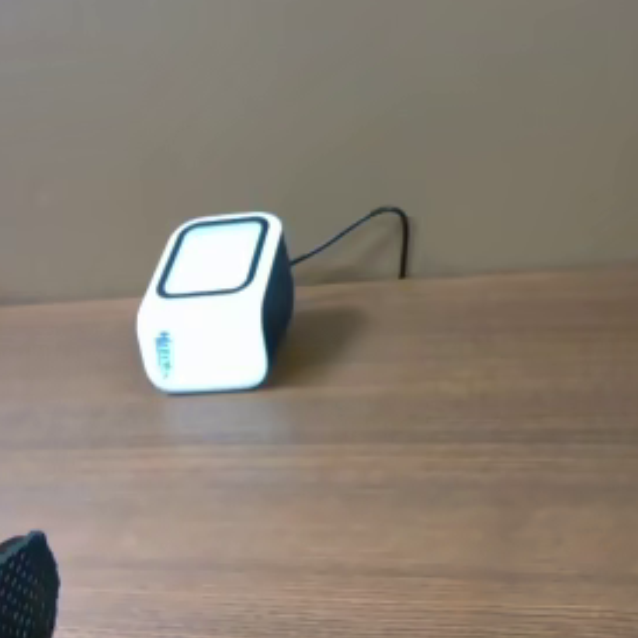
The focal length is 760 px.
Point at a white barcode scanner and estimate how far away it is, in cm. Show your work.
Location: (217, 303)
Edges: (143, 302), (292, 302)
Apparent size = 292 - 143 = 149 px
Physical size ~ 10.2 cm
Depth = focal length * physical size / apparent size = 760 * 10.2 / 149 = 52.0 cm
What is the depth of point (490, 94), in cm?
57.3
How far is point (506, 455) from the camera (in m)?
0.411
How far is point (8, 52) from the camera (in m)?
0.615
